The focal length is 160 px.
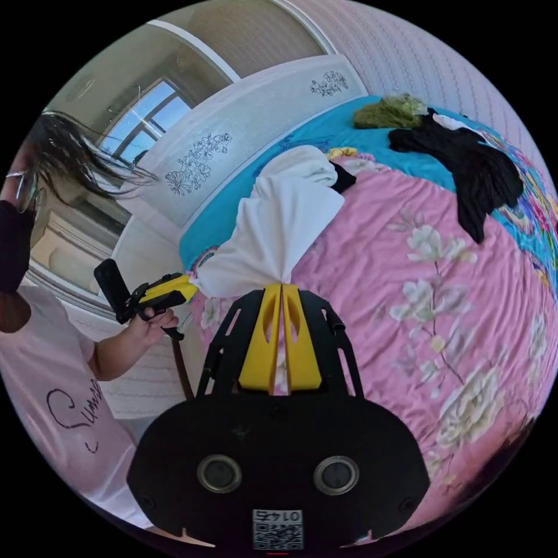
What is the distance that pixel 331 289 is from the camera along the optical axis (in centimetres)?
29.3

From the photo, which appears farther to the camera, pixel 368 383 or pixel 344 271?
pixel 344 271

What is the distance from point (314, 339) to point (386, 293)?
231mm

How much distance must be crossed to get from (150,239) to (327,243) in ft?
3.340

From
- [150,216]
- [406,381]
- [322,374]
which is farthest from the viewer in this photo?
[150,216]

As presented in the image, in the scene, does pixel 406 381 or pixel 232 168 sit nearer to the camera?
pixel 406 381

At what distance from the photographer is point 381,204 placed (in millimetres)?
299

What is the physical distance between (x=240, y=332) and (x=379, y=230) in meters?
0.326

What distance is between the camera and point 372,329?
0.234m

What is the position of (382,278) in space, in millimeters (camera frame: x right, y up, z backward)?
(175, 13, -253)

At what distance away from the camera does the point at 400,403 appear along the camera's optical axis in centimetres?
17.0

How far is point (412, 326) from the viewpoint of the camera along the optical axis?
0.669 feet

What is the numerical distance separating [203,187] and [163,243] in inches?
17.51

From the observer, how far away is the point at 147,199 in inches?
22.56

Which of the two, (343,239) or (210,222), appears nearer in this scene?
(343,239)

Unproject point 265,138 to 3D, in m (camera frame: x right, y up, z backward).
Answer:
(-0.083, 0.768, -0.647)

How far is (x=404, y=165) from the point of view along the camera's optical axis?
0.302 meters

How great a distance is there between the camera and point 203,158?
594 mm

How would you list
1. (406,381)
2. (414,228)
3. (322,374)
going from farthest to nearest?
(414,228), (406,381), (322,374)

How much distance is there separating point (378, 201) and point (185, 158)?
2.697 ft

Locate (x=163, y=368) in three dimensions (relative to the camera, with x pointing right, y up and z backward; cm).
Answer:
(-96.5, -67.2, -104.2)

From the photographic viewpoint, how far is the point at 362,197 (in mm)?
328

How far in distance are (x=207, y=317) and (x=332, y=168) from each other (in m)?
0.527
